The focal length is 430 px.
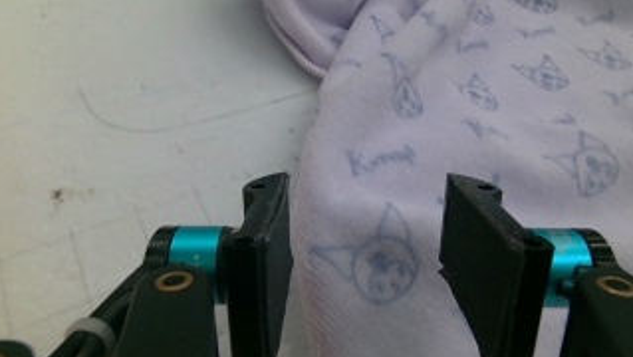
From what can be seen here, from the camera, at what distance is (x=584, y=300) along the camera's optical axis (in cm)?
6.5

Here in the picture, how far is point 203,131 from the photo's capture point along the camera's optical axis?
0.168m

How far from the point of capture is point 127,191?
5.76 inches

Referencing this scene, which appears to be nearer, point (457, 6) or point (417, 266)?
point (417, 266)

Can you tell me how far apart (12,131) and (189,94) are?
6.4 cm

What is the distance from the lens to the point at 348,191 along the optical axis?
0.443 feet

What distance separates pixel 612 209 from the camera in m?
0.168

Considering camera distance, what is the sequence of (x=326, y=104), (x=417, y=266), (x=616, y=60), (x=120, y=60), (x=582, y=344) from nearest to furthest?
(x=582, y=344) → (x=417, y=266) → (x=326, y=104) → (x=120, y=60) → (x=616, y=60)

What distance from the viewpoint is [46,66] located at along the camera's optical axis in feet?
0.596

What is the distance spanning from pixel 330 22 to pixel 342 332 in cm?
15.5

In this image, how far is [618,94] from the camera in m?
0.224

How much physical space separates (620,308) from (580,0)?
0.935 feet

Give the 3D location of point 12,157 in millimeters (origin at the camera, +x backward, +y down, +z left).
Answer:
(-149, -7, 104)

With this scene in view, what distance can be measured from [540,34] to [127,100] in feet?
0.737

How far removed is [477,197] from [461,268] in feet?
0.052

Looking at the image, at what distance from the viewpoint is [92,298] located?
0.398 ft

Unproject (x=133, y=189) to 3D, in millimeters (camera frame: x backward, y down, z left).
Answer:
(-147, 4, 62)

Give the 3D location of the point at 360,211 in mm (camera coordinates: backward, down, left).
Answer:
(-126, 10, -13)

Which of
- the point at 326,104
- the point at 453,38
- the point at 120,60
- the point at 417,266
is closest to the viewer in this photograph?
the point at 417,266

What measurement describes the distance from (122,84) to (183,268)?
0.134m

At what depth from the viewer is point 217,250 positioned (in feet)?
0.254

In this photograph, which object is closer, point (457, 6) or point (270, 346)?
point (270, 346)

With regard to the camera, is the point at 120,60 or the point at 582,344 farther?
the point at 120,60
